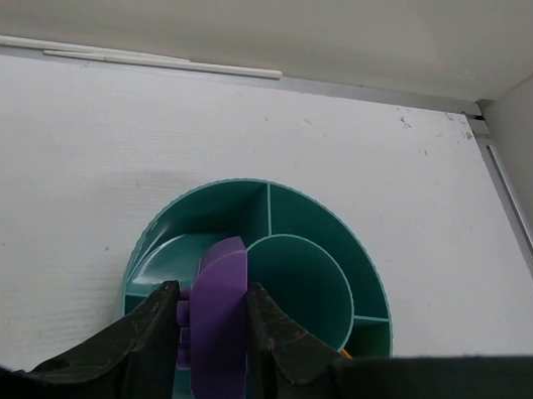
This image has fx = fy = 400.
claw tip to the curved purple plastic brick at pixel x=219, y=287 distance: 1.7 cm.
